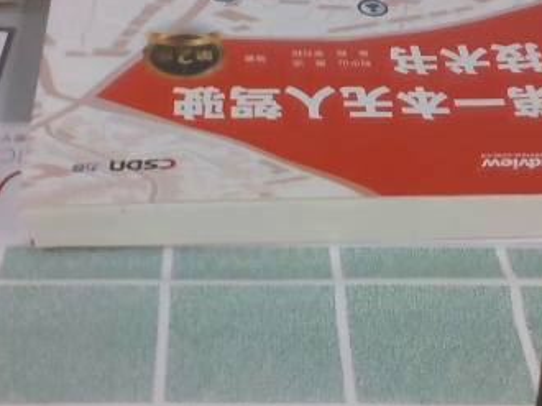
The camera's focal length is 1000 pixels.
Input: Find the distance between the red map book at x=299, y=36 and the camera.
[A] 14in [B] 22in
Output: [A] 14in
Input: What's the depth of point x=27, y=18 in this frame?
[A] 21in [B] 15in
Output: [B] 15in
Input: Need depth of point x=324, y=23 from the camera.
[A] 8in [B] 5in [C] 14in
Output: [C] 14in
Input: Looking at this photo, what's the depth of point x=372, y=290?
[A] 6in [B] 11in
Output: [B] 11in
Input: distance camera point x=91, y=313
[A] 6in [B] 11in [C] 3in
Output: [B] 11in
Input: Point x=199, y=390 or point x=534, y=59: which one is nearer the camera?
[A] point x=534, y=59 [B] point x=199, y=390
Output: [B] point x=199, y=390
